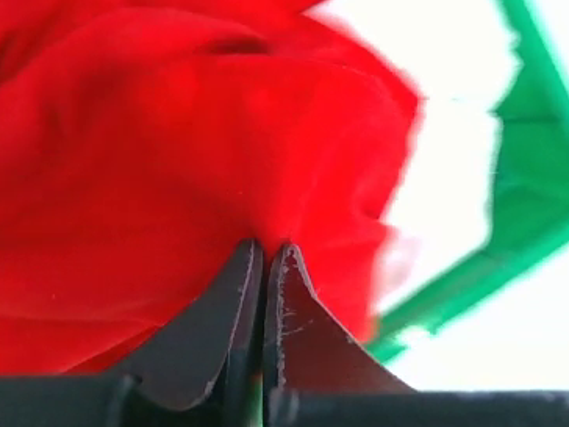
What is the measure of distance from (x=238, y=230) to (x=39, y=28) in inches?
4.53

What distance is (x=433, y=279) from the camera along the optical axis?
259mm

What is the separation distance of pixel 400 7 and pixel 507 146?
3.92 inches

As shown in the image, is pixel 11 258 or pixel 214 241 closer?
pixel 214 241

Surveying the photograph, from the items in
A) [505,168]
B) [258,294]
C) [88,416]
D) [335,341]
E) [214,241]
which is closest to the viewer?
[88,416]

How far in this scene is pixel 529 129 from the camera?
26.6 centimetres

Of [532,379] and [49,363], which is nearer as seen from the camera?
[49,363]

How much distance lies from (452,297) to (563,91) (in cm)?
9.6

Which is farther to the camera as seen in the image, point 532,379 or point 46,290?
point 532,379

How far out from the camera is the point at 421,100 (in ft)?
0.767

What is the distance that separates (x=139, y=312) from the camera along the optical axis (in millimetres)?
166

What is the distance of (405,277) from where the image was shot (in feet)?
0.840

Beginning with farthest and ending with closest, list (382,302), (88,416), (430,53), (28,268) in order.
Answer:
1. (382,302)
2. (430,53)
3. (28,268)
4. (88,416)

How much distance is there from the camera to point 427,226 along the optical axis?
0.262 metres

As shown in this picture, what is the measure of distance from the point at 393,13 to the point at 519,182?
0.115 metres

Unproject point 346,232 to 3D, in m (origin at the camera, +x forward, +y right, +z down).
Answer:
(0.167, 0.017, 0.005)

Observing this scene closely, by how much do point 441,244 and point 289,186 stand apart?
136 millimetres

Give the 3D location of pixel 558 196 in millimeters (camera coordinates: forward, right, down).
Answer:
(267, 122, -8)

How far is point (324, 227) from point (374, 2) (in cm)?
10.7

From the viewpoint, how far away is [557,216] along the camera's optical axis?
10.20 inches

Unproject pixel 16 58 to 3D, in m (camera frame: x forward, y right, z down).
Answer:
(0.205, -0.091, -0.053)

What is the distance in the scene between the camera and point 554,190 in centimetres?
26.9

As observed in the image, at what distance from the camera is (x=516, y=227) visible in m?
0.267
